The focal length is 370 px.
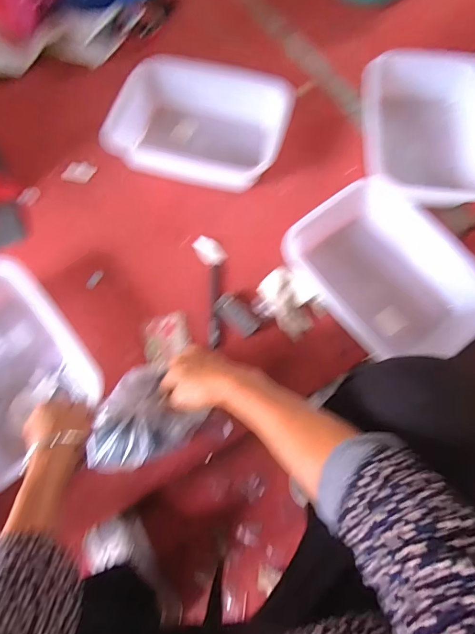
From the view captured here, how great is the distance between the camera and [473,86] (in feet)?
2.123

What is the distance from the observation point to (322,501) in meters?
0.296

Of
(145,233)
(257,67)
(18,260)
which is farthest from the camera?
(257,67)

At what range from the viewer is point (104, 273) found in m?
0.633

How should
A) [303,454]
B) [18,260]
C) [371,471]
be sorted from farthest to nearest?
[18,260] → [303,454] → [371,471]

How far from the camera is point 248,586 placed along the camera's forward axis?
64.2 centimetres

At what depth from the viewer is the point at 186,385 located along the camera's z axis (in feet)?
1.385

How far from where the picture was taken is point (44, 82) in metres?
0.774

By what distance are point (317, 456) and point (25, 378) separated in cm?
47.9

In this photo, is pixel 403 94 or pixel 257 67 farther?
pixel 257 67

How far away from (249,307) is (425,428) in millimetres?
350

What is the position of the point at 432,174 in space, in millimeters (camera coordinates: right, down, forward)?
(369, -269, 705)

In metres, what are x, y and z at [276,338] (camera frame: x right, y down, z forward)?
(0.062, 0.034, 0.596)

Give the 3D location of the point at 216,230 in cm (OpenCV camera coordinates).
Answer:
(-3.7, -15.4, 66.2)

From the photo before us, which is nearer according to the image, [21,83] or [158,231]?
[158,231]

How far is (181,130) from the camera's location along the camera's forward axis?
73.1 cm

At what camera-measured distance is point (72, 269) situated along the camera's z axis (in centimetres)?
61.6

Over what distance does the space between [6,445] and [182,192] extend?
19.44 inches

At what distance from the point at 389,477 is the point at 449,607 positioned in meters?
0.087

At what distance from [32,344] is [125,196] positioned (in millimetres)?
303

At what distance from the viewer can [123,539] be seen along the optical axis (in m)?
0.615

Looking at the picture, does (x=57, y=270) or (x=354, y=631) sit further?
(x=57, y=270)

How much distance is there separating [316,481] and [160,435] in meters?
0.262
